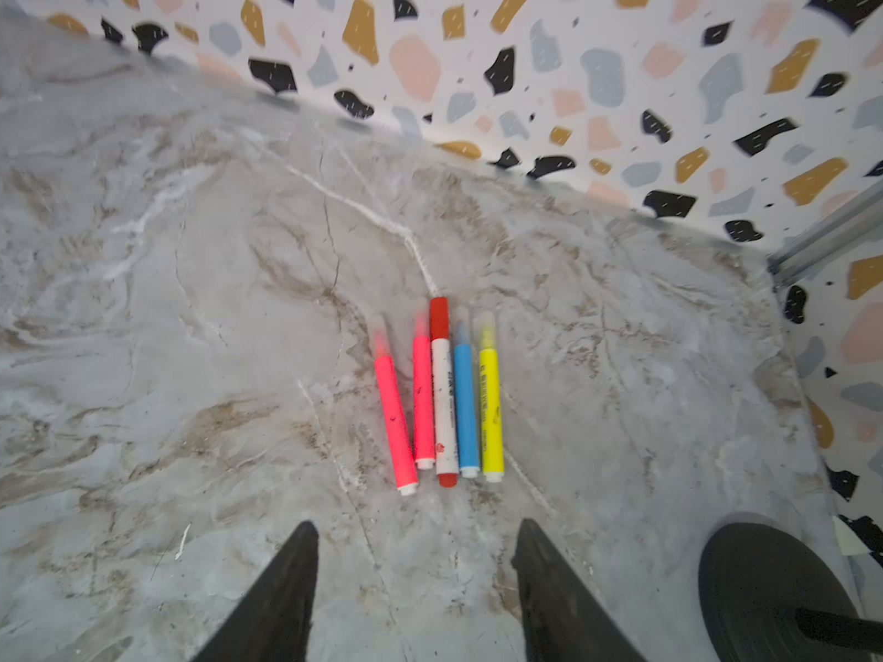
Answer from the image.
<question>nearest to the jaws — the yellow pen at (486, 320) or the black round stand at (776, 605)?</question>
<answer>the yellow pen</answer>
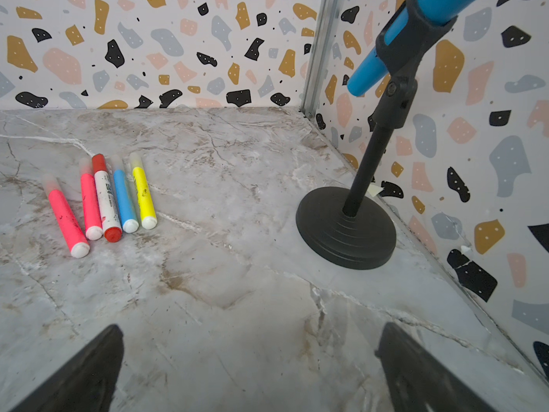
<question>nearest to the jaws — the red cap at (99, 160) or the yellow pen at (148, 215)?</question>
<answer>the yellow pen</answer>
